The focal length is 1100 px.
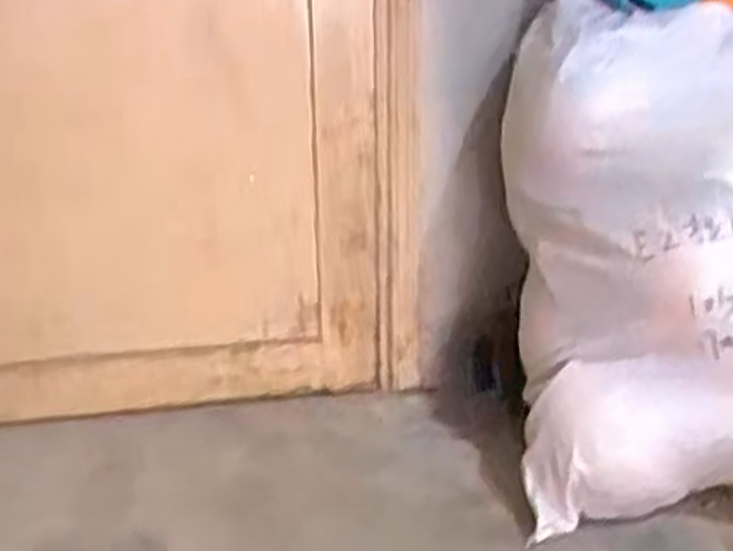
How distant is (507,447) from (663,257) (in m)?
0.552

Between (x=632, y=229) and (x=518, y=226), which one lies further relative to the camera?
(x=518, y=226)

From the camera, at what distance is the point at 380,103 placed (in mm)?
2112

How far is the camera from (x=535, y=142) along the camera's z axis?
170.3cm

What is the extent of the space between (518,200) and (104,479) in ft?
2.563

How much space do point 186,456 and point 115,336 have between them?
0.362 metres

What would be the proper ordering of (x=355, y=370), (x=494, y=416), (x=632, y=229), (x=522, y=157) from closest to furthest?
(x=632, y=229)
(x=522, y=157)
(x=494, y=416)
(x=355, y=370)

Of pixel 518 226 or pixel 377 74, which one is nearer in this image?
pixel 518 226

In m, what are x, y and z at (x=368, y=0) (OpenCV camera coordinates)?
(0.004, -0.514, 2.069)

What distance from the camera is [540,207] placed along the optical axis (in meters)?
1.735

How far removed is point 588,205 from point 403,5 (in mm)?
659

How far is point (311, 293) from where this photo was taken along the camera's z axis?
2187 mm

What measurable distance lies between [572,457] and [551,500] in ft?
0.234

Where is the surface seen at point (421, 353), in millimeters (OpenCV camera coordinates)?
(106, 152, 2117)

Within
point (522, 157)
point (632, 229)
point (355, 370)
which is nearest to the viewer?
point (632, 229)

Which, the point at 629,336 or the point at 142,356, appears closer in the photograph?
the point at 629,336

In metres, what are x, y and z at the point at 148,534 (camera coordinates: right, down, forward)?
(-0.315, 0.375, 1.587)

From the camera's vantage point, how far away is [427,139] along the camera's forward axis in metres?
2.145

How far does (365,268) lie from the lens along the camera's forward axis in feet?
7.013

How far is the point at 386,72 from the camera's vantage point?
2122 mm

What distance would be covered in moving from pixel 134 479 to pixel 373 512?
0.375 metres

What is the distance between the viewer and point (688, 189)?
4.765 feet

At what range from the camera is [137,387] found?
2.055 meters
